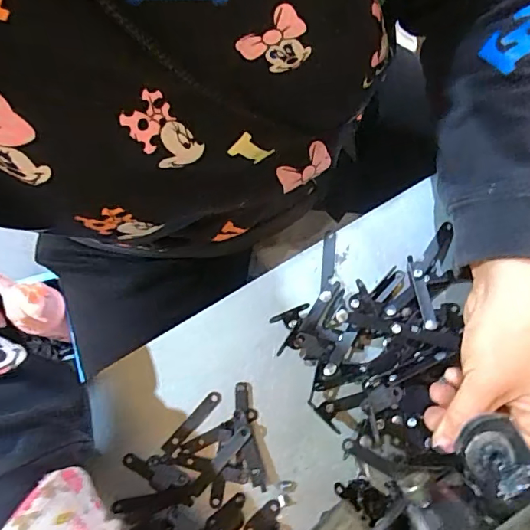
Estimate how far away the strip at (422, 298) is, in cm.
33.2
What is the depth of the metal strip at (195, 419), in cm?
32.1
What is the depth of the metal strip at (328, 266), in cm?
34.0
